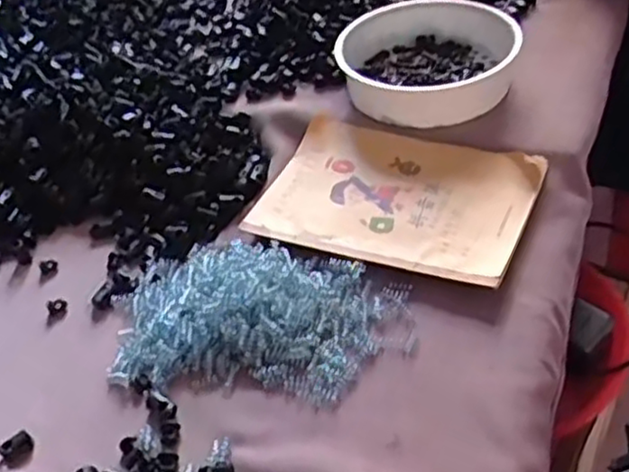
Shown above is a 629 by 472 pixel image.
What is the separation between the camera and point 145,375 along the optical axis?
1.566 feet

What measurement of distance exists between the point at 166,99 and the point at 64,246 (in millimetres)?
167

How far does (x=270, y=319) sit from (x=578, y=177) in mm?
281

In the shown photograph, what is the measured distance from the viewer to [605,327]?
2.097ft

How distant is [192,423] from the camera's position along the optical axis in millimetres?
447

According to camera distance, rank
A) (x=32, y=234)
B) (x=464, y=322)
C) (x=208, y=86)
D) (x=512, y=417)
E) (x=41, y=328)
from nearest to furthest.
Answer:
(x=512, y=417) → (x=464, y=322) → (x=41, y=328) → (x=32, y=234) → (x=208, y=86)

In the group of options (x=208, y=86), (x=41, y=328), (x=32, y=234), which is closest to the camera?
(x=41, y=328)

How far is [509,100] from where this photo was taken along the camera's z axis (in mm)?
617

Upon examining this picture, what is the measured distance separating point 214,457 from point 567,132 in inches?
15.46

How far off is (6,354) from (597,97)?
0.533m

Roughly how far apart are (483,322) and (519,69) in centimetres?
28.6

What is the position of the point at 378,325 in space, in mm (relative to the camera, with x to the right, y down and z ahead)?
(45, 63, 485)

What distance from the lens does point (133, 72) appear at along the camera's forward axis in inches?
27.31

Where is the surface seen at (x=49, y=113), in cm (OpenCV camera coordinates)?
(-22.8, -10.5, 64.0)

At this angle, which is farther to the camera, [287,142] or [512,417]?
[287,142]

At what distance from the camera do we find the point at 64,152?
0.629 meters

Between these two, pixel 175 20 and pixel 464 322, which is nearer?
pixel 464 322

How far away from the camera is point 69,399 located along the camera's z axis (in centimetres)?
47.8

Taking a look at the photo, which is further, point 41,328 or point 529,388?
point 41,328

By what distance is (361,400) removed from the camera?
17.49 inches

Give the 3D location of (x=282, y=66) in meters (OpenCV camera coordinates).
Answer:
(-0.030, -0.165, 0.706)

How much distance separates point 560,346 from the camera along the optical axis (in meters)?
0.468

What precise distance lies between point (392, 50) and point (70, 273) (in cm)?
37.5
